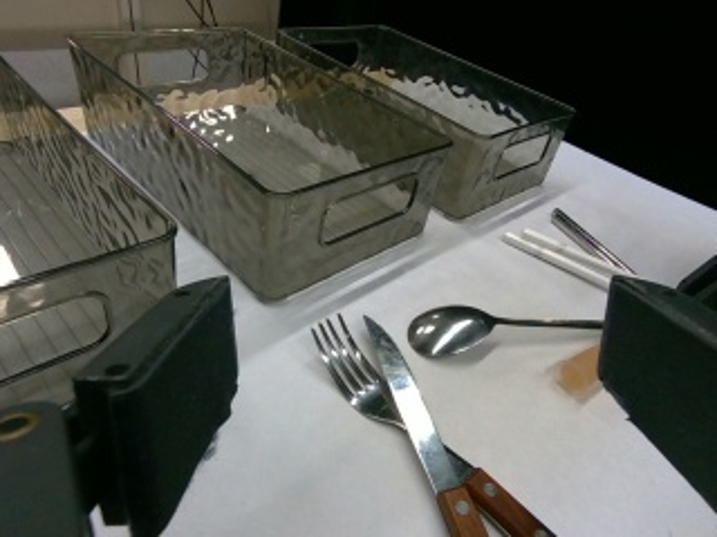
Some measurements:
Question: What depth would a depth sensor at the camera report for point (287, 417), in inches? Round it.
Answer: 9

Question: Now find how far point (350, 347) is from point (444, 155). (Unit: inches) Round it.
Answer: 6

Question: camera distance: point (350, 347) less than point (579, 195)?
Answer: yes

Question: Which is nearer to the camera, would you say: point (509, 251) or point (243, 117)?
Answer: point (509, 251)

Question: Would point (263, 247) be more than 7 in from the camera in this shot?
Answer: yes

Question: How far does point (444, 155) lie from the point of view of this shot, in inches? Round it.
Answer: 13

